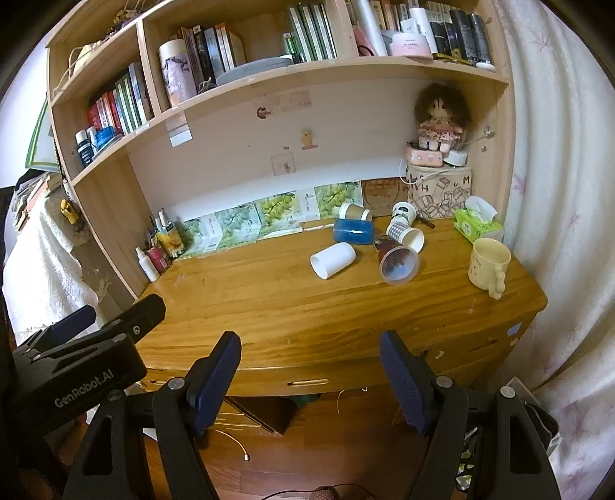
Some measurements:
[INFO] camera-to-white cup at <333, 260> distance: 51.9 centimetres
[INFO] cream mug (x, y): <488, 265>
